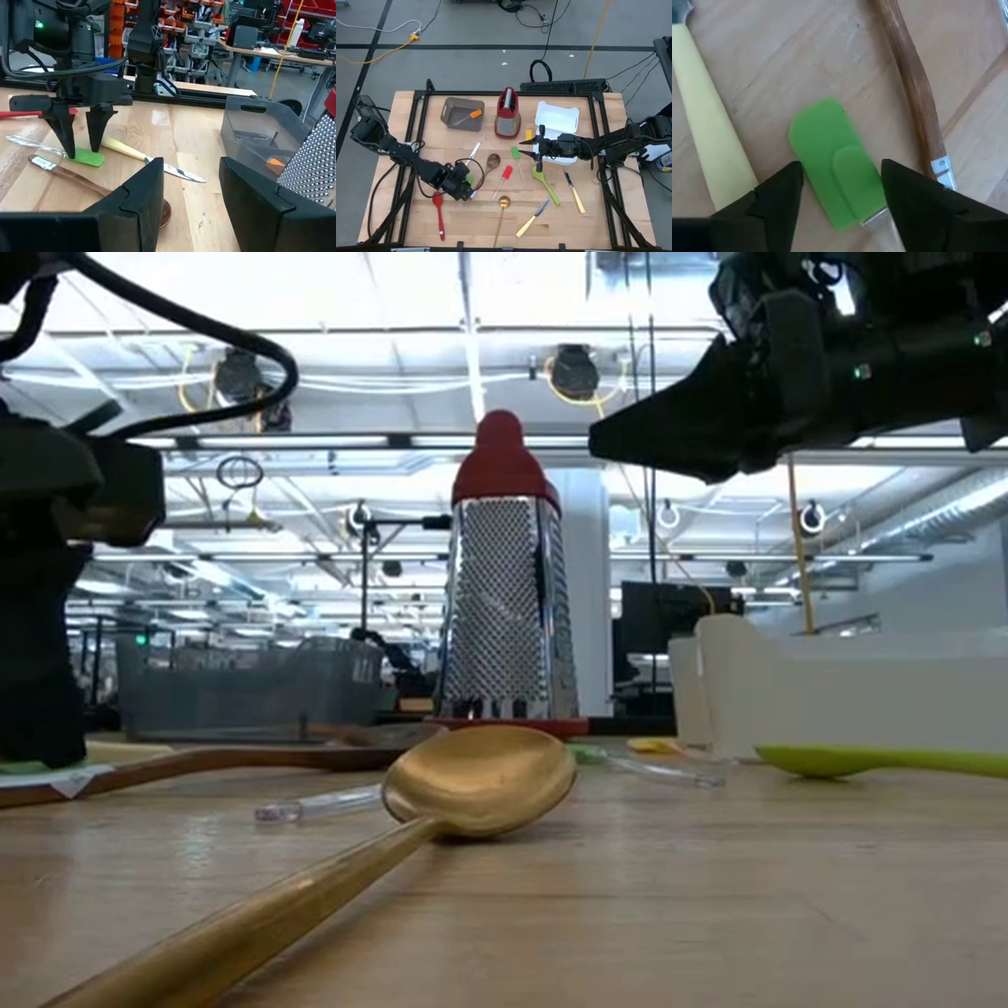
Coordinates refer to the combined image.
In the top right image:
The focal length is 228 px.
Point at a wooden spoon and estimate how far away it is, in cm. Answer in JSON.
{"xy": [911, 91], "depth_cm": 10.5}
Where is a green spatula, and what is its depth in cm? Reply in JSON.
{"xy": [833, 168], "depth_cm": 9.9}
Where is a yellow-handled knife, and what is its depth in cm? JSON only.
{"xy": [707, 133], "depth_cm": 8.9}
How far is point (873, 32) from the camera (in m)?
0.106
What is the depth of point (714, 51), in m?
0.095
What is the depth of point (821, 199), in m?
0.099
